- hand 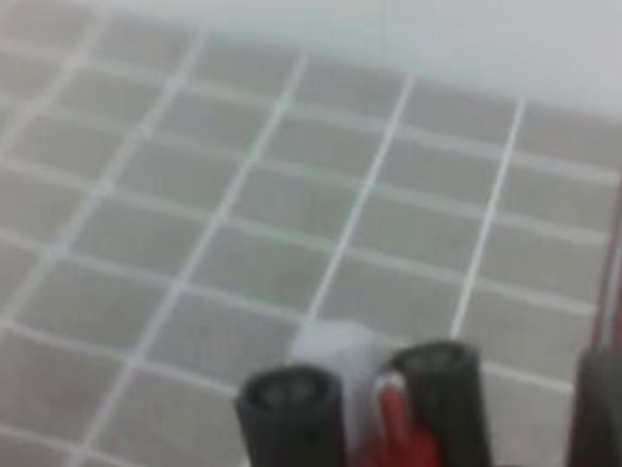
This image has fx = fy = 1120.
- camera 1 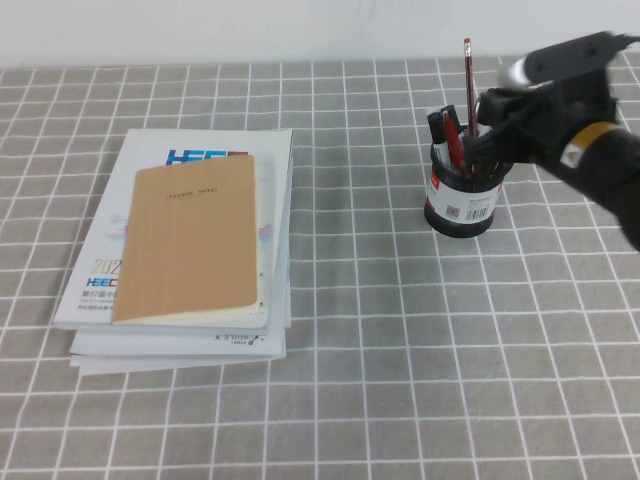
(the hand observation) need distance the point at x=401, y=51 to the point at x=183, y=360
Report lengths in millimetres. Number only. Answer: 203
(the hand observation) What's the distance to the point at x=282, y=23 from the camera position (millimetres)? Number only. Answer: 523
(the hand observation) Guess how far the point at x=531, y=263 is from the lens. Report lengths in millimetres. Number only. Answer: 419
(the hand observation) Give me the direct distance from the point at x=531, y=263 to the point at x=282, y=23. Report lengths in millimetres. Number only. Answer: 178
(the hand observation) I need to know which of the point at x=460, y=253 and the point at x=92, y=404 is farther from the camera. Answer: point at x=460, y=253
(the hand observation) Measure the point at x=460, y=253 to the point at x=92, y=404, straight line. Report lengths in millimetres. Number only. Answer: 150
